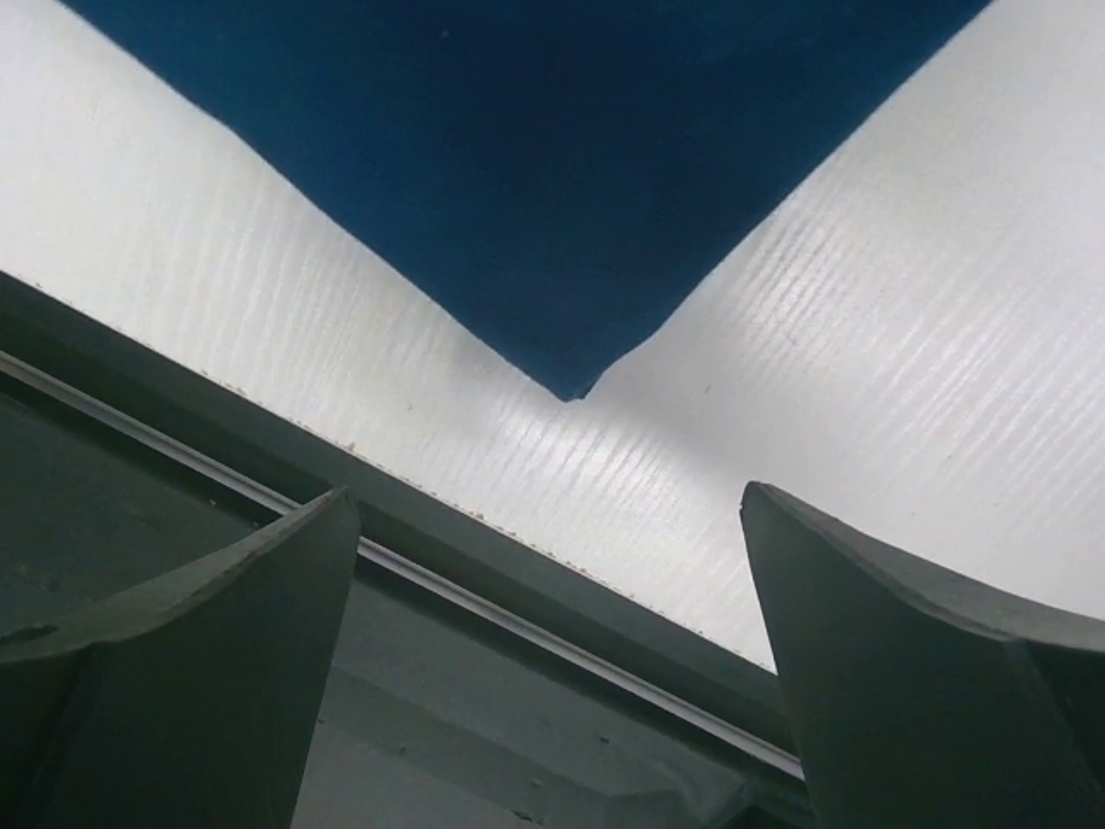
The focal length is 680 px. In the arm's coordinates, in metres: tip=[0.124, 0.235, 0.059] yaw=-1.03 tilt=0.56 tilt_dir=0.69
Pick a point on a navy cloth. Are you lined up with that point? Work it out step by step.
Navy cloth: pixel (555, 163)
Going straight down, the gripper lands at: (567, 420)
Offset right in the picture ≈ -0.002 m
Offset up in the picture ≈ 0.070 m
Picture right, in the arm's axes = (cos(yaw), sin(yaw)) = (cos(-1.03), sin(-1.03)) = (0.515, -0.857)
Picture up, in the arm's axes = (-sin(yaw), cos(yaw)) = (0.857, 0.515)
Move = offset right * picture right + offset up * picture up = -0.002 * (0.515, -0.857) + 0.070 * (0.857, 0.515) = (0.059, 0.038) m
Target = tip + move = (0.124, 0.235) + (0.059, 0.038) = (0.183, 0.273) m
Length of the move = sqrt(0.059^2 + 0.038^2) = 0.070 m
Lined up (within 0.02 m)? 0.070 >= 0.02, so no
